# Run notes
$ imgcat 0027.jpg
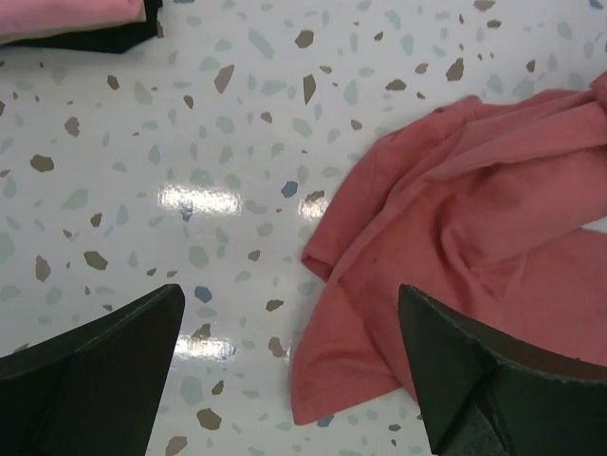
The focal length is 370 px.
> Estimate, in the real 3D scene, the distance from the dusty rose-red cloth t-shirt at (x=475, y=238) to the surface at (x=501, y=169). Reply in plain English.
That's roughly 52 mm.
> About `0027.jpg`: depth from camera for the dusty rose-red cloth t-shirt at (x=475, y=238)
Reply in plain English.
Around 262 mm.
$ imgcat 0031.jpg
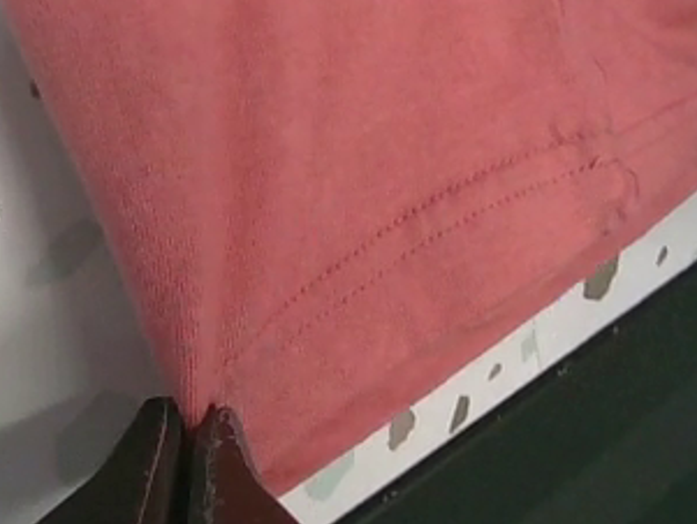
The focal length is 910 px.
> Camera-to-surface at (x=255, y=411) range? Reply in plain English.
The surface at (x=255, y=411) sits about 171 mm away.
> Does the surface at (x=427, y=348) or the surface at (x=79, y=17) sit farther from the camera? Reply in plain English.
That would be the surface at (x=427, y=348).
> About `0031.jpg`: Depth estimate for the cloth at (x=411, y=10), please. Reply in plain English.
187 mm.
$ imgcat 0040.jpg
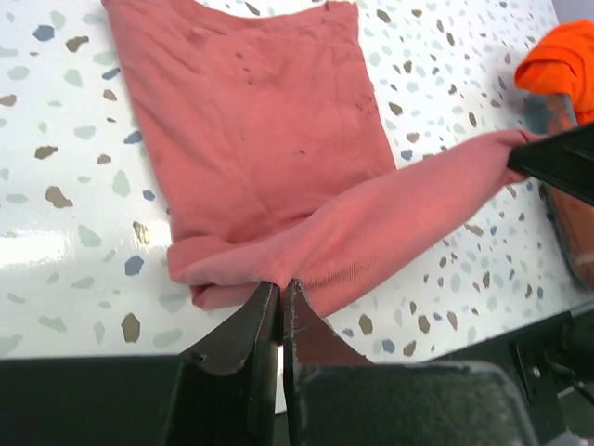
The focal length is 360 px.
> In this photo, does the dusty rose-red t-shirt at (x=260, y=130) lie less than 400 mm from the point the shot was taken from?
yes
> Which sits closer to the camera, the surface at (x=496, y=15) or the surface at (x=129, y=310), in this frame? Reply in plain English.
The closer one is the surface at (x=129, y=310).
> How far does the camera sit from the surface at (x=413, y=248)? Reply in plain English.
The camera is 179 mm from the surface at (x=413, y=248).
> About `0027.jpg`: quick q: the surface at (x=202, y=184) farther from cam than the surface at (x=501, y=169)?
yes
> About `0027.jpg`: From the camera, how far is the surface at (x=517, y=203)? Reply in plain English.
Around 248 mm.
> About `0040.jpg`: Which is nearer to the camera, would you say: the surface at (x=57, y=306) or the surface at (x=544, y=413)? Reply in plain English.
It looks like the surface at (x=57, y=306) is nearer.
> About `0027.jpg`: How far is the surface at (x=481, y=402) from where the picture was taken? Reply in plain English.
I'd say 79 mm.
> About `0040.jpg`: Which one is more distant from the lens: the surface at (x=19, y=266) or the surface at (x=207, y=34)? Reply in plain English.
The surface at (x=207, y=34), it's more distant.
